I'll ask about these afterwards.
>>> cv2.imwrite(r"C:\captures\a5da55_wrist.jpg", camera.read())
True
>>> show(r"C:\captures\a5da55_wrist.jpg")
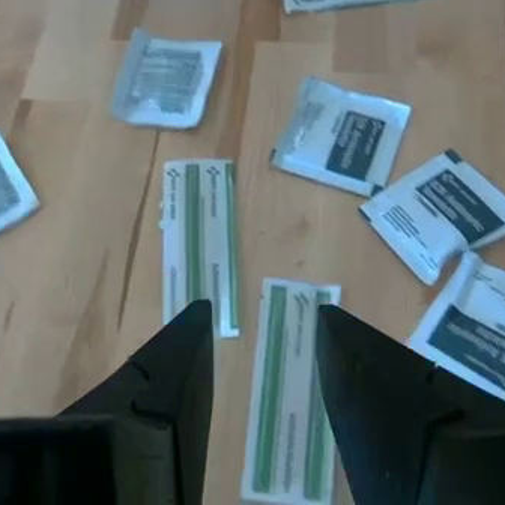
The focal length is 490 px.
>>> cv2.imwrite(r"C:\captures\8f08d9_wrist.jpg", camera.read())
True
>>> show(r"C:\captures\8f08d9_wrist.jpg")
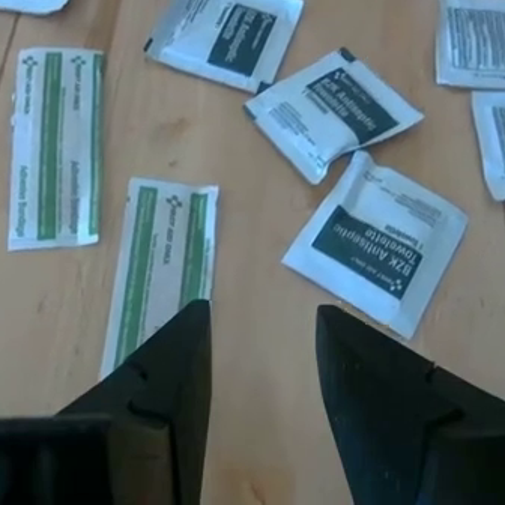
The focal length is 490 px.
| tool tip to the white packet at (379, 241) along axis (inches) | 2.9 |
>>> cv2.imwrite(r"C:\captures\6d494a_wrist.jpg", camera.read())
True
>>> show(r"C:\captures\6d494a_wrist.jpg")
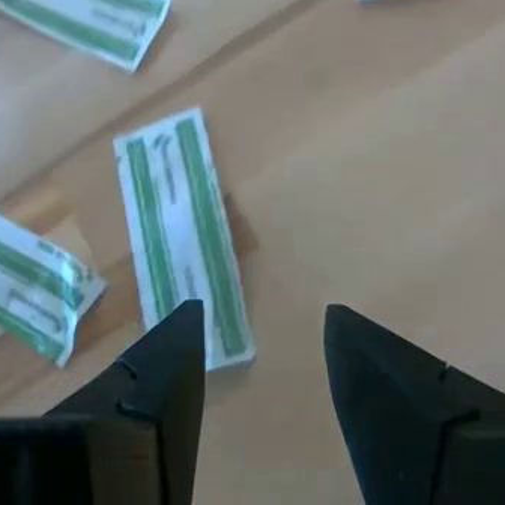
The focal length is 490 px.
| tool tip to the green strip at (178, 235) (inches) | 2.6 |
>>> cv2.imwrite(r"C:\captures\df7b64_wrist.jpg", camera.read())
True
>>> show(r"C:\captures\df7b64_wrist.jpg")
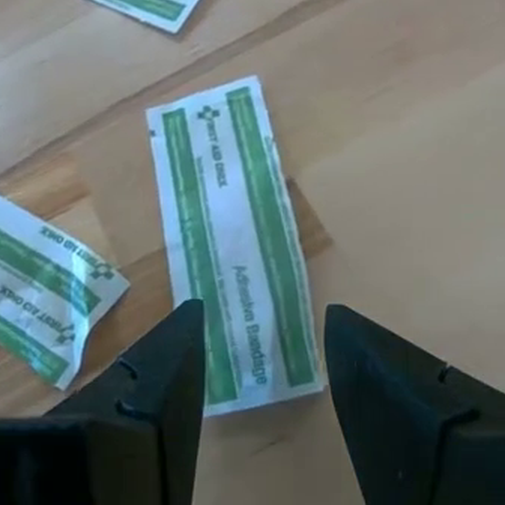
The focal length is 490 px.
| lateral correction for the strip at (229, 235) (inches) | left by 0.4 |
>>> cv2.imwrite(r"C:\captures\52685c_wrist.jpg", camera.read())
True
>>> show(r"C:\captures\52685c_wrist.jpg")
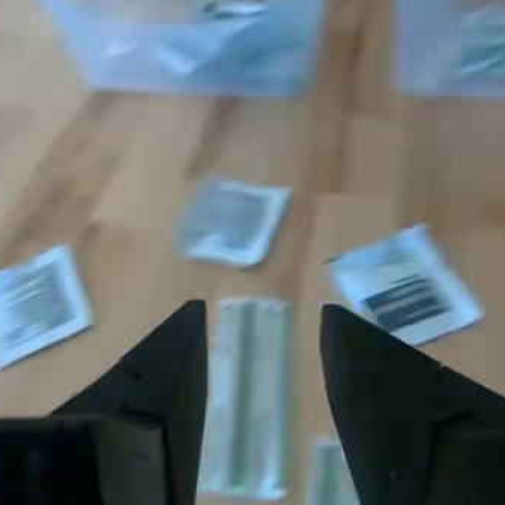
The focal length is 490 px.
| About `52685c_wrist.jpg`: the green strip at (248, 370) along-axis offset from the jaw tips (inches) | 3.6 |
